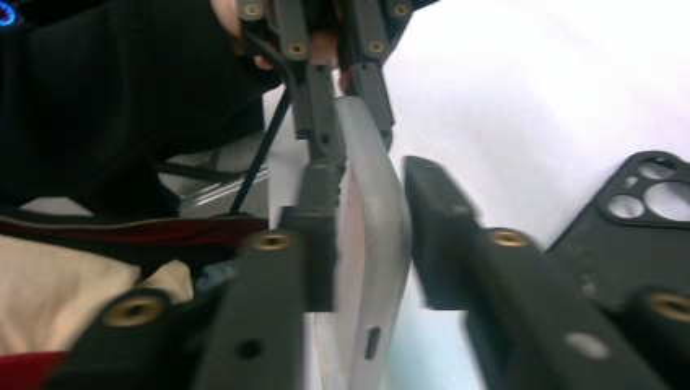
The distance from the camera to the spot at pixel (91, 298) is 0.31 m.
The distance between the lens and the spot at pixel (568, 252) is 0.21 m.
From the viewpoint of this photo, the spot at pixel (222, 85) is 0.26 m away.
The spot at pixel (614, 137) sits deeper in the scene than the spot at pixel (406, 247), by 0.17 m.
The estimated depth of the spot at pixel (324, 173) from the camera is 0.10 m.
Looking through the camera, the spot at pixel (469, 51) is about 0.38 m away.
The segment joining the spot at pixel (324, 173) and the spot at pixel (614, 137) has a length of 0.26 m.
